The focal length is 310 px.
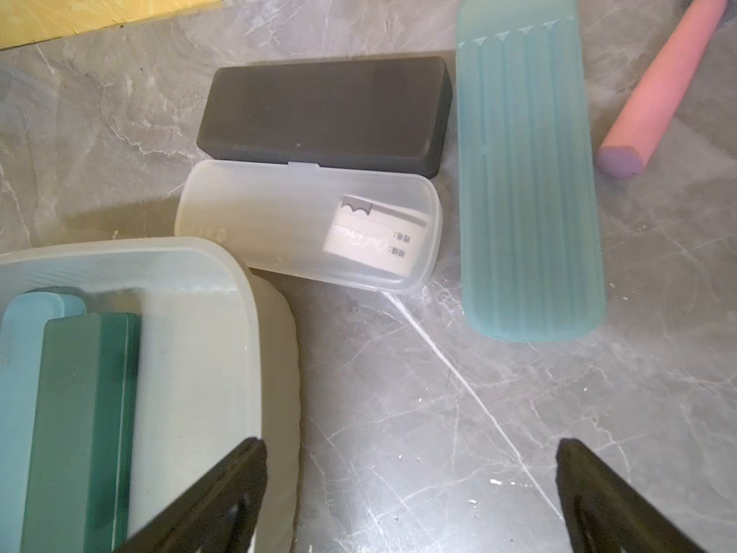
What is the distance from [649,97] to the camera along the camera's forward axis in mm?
155

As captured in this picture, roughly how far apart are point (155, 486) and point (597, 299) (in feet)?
1.115

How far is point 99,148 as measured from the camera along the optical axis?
0.370m

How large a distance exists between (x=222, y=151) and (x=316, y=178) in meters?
0.094

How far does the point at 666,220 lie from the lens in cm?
15.6

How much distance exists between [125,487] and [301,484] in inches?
6.10

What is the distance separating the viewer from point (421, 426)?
0.630 ft

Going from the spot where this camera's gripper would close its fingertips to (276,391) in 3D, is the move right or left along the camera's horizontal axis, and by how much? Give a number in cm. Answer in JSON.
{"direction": "left", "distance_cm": 6.5}

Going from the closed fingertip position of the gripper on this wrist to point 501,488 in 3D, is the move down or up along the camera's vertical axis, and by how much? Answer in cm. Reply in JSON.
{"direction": "down", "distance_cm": 6.4}

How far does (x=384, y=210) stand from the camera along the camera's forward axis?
0.704ft

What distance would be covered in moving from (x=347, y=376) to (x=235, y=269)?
0.310ft

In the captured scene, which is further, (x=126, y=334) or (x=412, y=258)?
(x=126, y=334)

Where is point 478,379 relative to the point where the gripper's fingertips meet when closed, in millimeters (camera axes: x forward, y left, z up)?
(90, -56, -8)

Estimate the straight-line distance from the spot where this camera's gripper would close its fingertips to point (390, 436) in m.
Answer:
0.113

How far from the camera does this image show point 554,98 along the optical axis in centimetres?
18.7

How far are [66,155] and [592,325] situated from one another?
531 millimetres

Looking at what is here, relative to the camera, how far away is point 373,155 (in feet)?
0.692

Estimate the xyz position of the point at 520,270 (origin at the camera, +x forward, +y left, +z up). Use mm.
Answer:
(181, -94, 4)

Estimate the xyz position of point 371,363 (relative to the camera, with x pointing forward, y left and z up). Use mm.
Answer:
(209, -4, -55)

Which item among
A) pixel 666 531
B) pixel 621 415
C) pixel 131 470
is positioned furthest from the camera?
pixel 131 470

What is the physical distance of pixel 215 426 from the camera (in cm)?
24.9

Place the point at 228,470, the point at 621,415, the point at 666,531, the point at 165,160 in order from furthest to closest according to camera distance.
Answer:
the point at 165,160 → the point at 621,415 → the point at 228,470 → the point at 666,531

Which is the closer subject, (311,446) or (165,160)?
(311,446)

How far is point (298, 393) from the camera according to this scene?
222 mm

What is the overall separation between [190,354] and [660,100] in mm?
356

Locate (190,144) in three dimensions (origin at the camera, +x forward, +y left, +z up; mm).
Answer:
(323, 169, 119)

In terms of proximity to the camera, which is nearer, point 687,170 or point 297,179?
point 687,170
